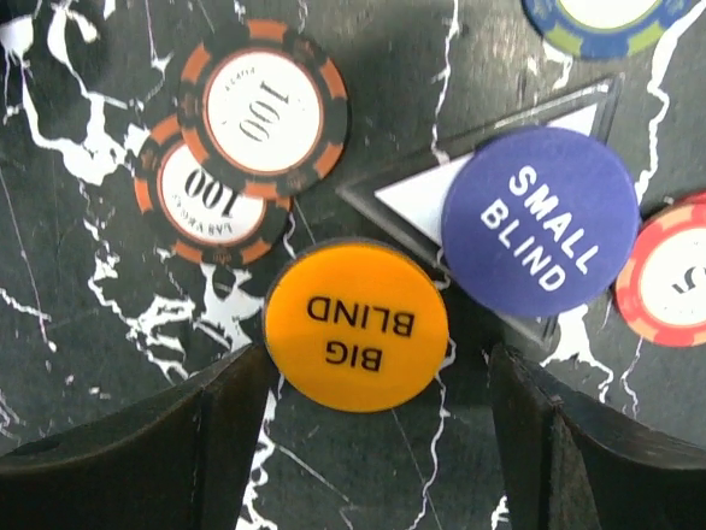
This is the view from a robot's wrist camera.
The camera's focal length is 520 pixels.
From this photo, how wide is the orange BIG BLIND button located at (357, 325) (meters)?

0.049 m

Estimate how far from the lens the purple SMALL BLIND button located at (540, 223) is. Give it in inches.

4.9 in

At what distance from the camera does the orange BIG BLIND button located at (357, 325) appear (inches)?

5.4 in

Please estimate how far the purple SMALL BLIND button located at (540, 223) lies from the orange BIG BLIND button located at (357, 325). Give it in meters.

0.053 m

